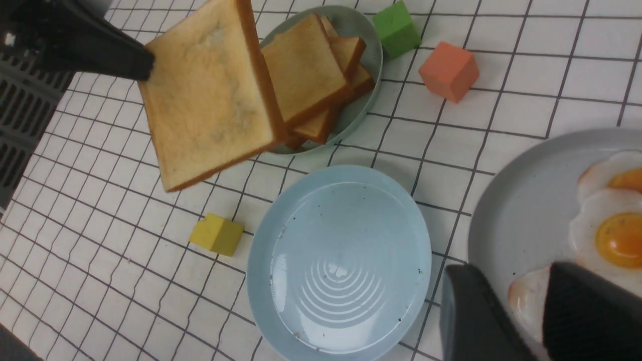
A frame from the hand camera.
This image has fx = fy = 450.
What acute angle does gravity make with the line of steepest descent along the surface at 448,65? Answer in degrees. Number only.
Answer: 90
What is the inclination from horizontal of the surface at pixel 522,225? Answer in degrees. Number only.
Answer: 2
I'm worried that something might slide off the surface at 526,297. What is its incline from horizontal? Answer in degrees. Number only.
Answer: 14
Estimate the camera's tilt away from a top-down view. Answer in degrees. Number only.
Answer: 36
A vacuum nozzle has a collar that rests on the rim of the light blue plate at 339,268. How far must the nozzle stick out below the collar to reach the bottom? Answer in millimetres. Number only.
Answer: 14
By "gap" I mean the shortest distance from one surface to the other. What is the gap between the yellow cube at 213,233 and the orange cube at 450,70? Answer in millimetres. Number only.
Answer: 241
